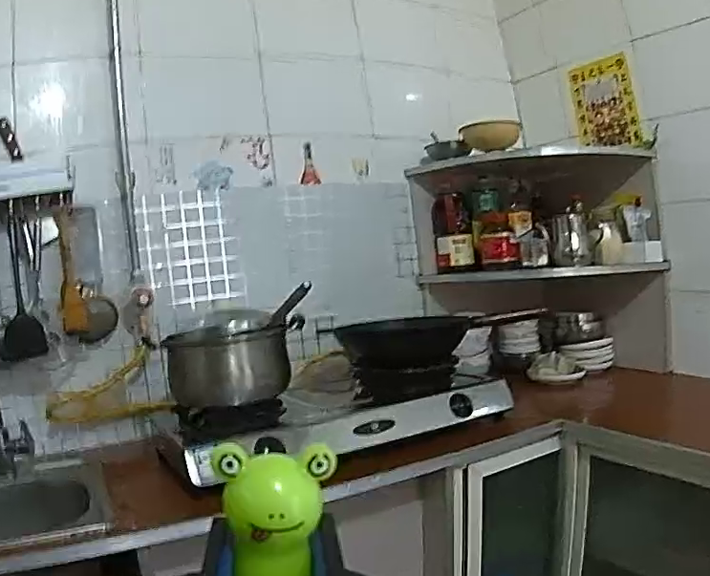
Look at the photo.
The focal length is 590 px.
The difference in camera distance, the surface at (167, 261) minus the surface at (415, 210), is -1.2 feet.
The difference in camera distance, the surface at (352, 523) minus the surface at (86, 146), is -0.9 feet.
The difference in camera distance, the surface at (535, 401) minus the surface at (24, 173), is 0.6 feet.
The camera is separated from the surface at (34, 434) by 3.8 feet.
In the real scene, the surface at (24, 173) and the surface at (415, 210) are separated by 3.6 feet, point to point.
